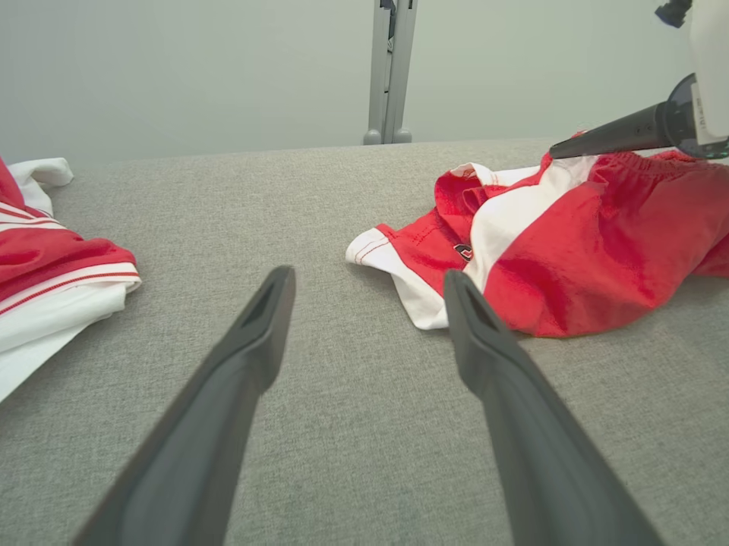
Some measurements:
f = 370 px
From where this photo was taken, how far away is the point at (x=503, y=374)? Tell me briefly.

Its depth is about 7.3 centimeters.

camera to the point at (x=705, y=447) distance pls
Tell me briefly.

Roughly 19.4 centimeters.

Now find how far the point at (x=437, y=61) is from the point at (x=503, y=374). Tell me briefly.

Roughly 80.2 centimeters.

